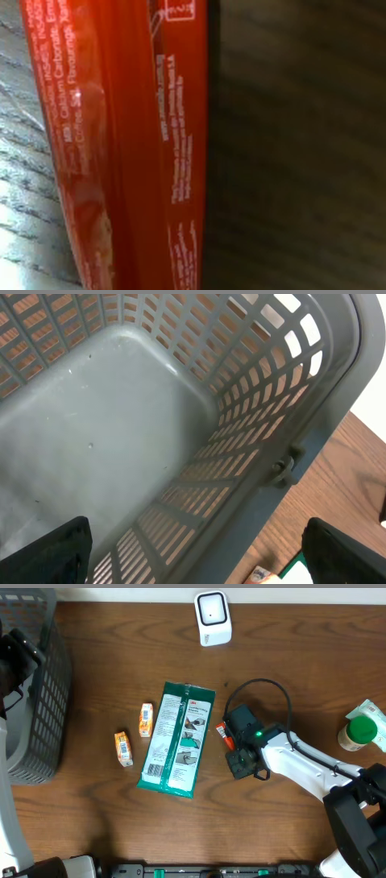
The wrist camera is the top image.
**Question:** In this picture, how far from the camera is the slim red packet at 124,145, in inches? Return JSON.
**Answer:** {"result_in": 2.5}

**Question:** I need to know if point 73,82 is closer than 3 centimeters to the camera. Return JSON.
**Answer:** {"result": false}

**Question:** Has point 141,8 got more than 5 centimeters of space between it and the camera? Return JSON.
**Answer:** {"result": true}

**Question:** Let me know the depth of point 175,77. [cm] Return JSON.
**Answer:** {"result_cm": 6.6}

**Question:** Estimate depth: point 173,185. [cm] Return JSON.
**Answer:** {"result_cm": 6.8}

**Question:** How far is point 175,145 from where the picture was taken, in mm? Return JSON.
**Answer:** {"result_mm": 68}

